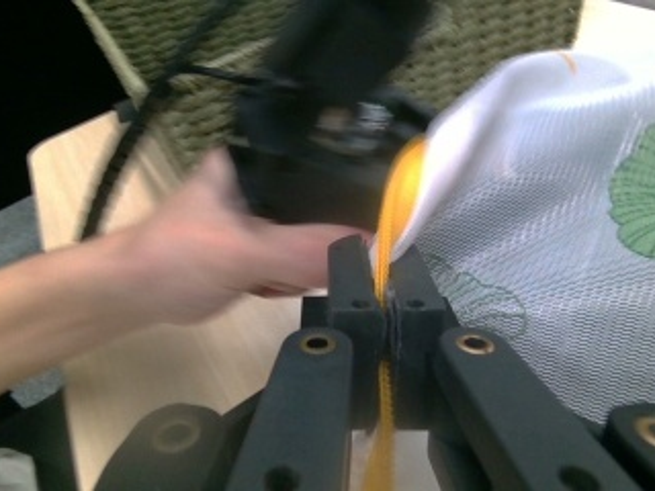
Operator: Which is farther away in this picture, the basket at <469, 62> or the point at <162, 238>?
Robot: the basket at <469, 62>
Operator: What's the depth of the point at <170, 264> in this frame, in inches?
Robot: about 6.6 in
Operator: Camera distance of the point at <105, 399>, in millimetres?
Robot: about 261 mm
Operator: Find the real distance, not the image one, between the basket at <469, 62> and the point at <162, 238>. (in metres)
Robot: about 0.301 m
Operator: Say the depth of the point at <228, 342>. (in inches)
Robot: about 10.7 in
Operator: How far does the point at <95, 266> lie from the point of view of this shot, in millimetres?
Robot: about 185 mm
